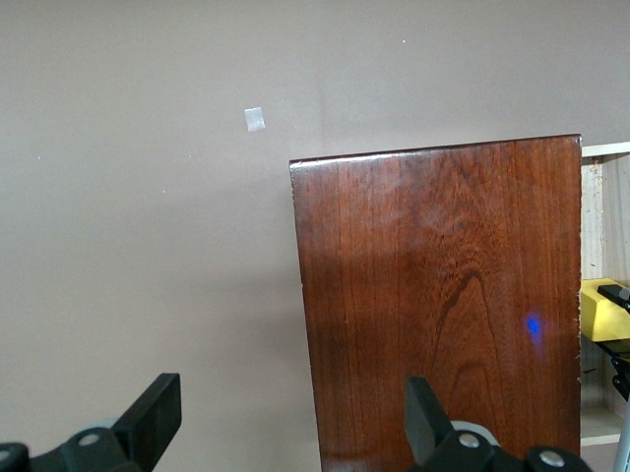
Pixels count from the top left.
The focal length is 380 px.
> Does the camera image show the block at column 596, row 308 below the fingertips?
No.
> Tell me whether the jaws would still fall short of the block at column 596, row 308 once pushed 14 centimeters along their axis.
yes
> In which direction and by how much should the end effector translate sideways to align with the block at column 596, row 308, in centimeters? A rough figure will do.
Roughly 29 centimeters to the right.
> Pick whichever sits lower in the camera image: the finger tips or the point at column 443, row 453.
In the camera image, the point at column 443, row 453 appears lower than the finger tips.
